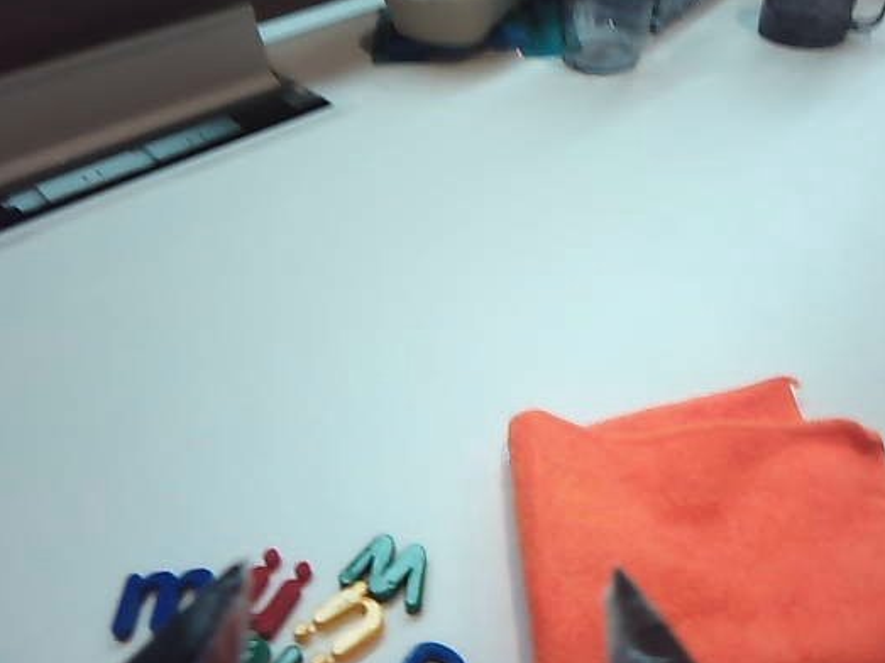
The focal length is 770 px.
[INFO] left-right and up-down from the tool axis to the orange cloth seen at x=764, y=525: right by 106mm, down by 134mm
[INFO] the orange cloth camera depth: 284mm
